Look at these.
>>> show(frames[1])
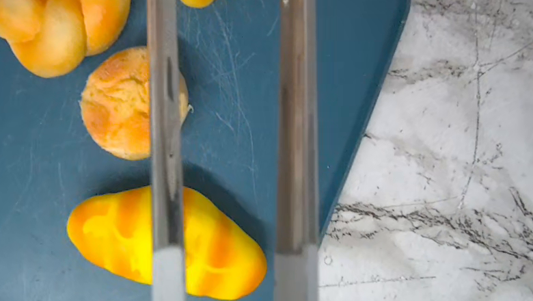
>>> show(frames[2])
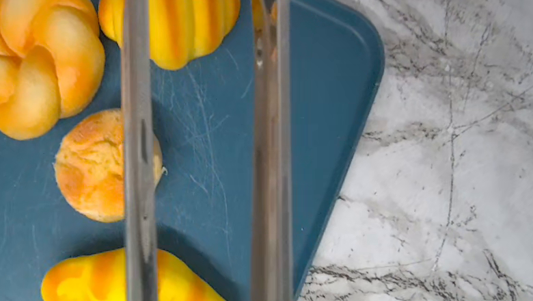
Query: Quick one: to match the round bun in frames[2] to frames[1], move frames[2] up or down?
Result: up
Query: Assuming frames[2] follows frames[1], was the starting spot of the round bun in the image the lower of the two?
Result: no
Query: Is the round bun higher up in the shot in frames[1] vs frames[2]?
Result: yes
